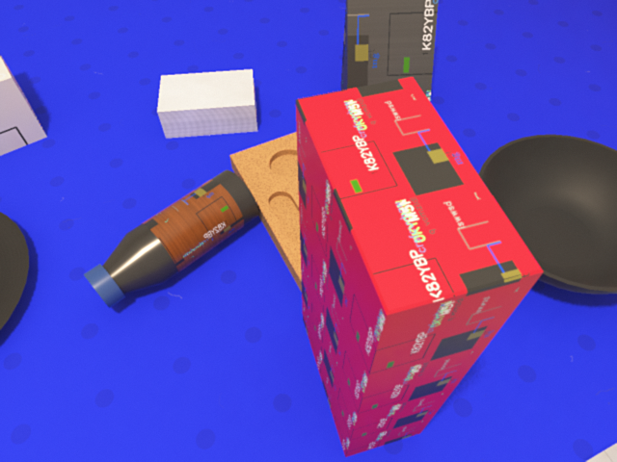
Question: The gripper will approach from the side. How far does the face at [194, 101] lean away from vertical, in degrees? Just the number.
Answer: 90

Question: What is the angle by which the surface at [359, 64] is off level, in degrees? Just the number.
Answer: 62

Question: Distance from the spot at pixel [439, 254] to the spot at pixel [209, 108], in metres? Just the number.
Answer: 0.342

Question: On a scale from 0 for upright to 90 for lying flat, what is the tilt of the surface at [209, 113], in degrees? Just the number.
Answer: 2

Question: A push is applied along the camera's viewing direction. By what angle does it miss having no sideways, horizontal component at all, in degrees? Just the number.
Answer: 36

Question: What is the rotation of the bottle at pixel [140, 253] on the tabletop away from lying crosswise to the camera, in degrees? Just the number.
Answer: 43

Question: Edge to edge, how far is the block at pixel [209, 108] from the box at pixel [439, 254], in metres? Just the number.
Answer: 0.203

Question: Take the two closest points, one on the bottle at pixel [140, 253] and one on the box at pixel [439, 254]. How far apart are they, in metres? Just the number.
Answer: 0.085

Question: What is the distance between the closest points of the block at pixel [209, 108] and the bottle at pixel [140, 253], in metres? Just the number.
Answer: 0.079

